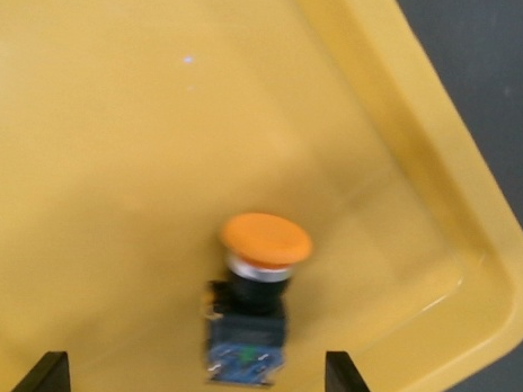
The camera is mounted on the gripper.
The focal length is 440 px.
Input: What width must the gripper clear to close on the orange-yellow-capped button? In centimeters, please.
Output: approximately 3.9 centimetres
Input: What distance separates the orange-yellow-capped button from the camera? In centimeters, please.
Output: approximately 18.8 centimetres
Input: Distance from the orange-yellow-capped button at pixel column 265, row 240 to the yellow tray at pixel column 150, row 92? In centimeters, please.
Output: approximately 8.1 centimetres
